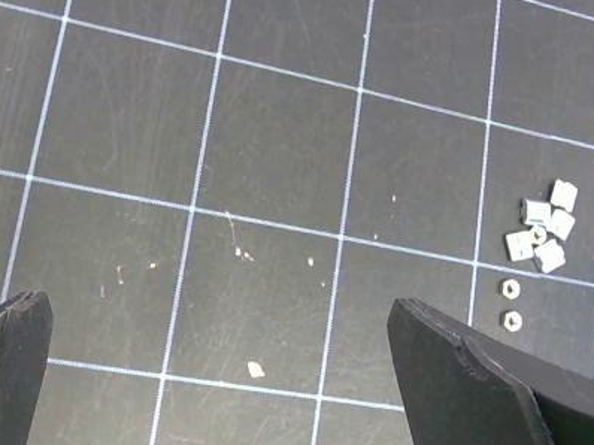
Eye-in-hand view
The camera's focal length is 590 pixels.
TCP approach offset of the hex nut at pixel (508, 287) (inches) = 6
the hex nut at pixel (508, 287) left/right from fingers (inches; count left as positive) = -8
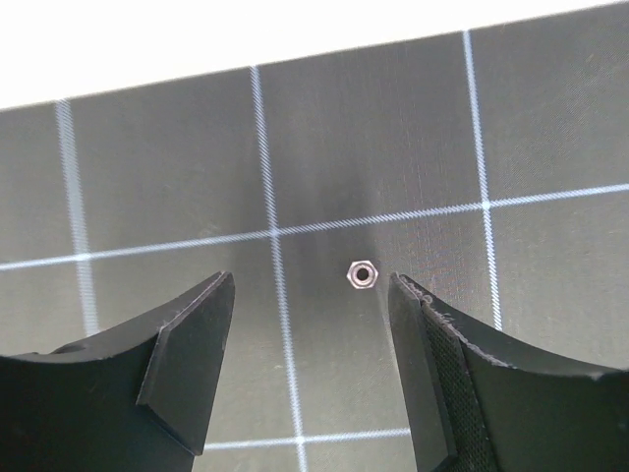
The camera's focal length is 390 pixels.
TCP approach offset of the small silver nut (inches) = 1
the small silver nut left/right from fingers (inches; use signs: + is left) = -1
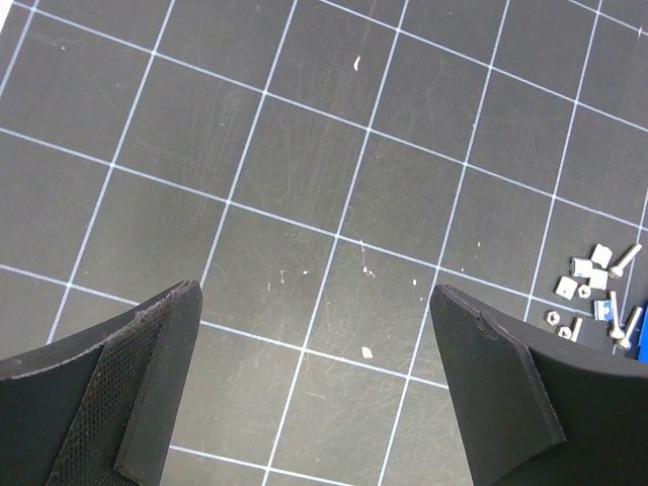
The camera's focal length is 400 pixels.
TCP approach offset of the screw at pixel (615, 272) (inches) = 6
the hex nut at pixel (552, 318) left/right from fingers (inches; use signs: + is left) = -9
